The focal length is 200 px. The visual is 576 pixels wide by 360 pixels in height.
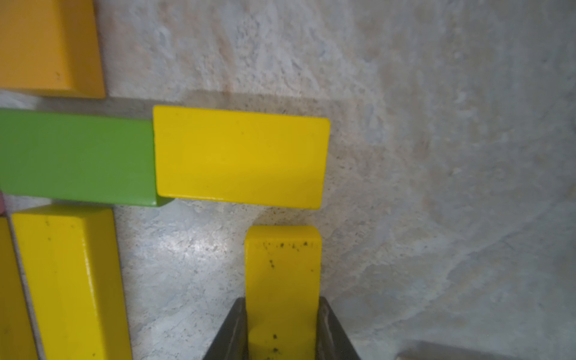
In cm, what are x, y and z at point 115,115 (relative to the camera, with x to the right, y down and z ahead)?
(-6.8, -2.9, 8.4)

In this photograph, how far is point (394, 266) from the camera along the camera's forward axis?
9.4 centimetres

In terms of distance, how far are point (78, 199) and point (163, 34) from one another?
6.7 centimetres

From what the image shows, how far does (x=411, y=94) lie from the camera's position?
0.079 m

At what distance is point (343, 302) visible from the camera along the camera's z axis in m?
0.098

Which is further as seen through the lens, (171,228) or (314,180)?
(171,228)

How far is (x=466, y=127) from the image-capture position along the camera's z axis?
0.081 m

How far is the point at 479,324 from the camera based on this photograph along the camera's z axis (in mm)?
99

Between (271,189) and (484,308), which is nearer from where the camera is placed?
(271,189)

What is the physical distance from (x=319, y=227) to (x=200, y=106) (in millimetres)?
69

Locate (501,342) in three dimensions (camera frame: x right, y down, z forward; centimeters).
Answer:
(11.1, 7.0, 10.1)

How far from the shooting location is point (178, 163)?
0.072 metres

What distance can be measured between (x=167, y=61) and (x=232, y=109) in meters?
0.030

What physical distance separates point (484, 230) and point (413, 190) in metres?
0.037

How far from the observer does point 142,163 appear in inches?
2.87

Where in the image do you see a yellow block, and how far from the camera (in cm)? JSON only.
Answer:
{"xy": [282, 280], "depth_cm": 7.9}

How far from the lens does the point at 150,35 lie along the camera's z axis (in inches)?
3.04
